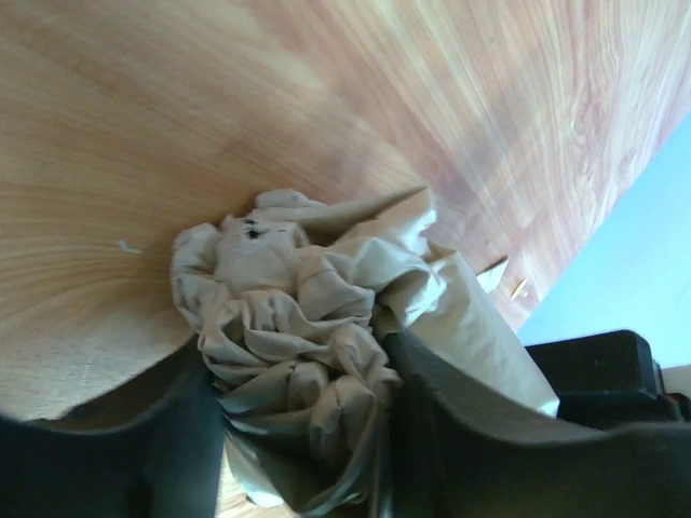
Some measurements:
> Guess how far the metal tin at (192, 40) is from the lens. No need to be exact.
I don't see any metal tin in this image.
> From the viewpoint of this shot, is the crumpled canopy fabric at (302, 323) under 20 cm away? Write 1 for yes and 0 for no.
1
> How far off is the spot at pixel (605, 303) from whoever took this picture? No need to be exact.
Looks like 68 cm.
